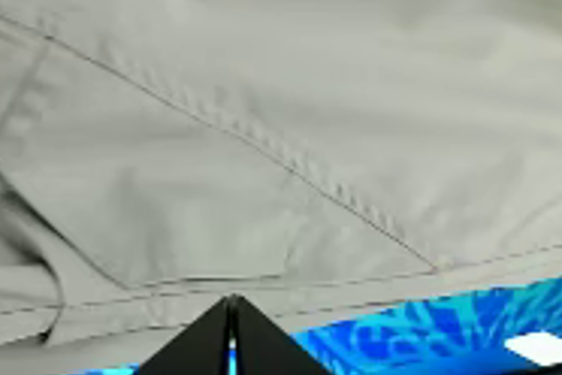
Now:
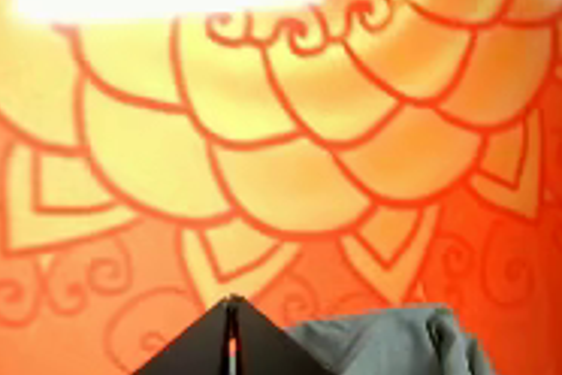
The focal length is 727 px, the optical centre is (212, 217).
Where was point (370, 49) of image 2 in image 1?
out of view
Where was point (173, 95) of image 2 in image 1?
out of view
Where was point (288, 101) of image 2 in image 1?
out of view
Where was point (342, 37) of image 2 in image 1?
out of view
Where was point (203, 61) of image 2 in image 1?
out of view
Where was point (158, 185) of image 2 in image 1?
out of view
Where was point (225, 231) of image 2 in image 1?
out of view
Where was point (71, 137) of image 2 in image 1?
out of view
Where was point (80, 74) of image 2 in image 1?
out of view
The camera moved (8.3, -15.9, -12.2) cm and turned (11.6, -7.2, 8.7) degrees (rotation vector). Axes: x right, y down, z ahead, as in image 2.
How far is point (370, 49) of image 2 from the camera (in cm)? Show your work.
In image 1: out of view, so can't triangulate
Depth ≈ 41.8 cm
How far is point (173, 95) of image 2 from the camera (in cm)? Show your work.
In image 1: out of view, so can't triangulate
Depth ≈ 38.5 cm
